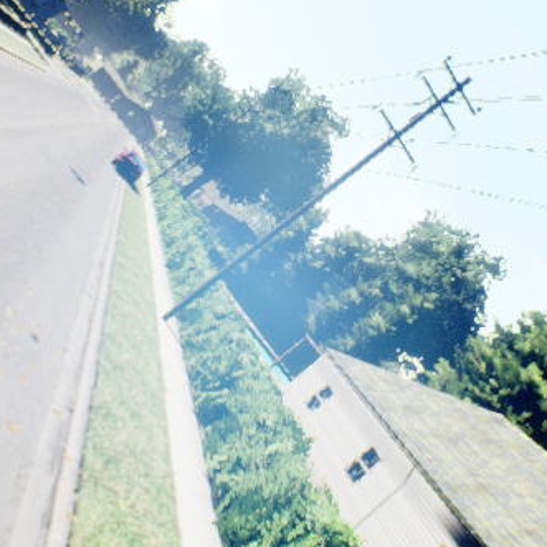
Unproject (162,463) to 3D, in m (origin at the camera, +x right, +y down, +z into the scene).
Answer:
(-1.72, 2.87, 8.65)

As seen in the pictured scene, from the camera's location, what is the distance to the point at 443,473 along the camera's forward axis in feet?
62.6

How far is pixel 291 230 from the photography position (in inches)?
2070

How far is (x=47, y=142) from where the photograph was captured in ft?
60.5

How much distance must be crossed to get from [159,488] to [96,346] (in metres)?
2.69

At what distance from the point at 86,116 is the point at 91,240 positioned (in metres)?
30.3

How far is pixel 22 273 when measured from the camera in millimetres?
8829

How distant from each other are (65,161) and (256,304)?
37.4 metres

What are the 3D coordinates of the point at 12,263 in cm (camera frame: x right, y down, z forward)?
(-428, -21, 872)

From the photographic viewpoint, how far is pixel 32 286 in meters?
8.85

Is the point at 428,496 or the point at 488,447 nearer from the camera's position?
the point at 428,496

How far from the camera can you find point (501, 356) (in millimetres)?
54720

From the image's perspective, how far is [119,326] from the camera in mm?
11356

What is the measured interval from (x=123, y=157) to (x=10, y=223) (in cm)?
2472

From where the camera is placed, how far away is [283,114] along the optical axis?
222 ft

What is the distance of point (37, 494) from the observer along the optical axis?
5.61 metres

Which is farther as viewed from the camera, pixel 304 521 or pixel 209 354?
pixel 209 354

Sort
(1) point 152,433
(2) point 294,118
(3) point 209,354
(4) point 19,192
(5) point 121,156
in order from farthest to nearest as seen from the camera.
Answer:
(2) point 294,118, (5) point 121,156, (3) point 209,354, (4) point 19,192, (1) point 152,433

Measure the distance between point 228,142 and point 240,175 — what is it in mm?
4665

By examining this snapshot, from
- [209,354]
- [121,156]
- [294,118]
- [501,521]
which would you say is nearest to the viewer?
[209,354]

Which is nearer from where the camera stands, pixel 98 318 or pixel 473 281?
pixel 98 318

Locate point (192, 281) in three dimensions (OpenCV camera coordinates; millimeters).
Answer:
(-2901, 176, 19124)

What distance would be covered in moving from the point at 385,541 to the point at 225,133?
52071mm
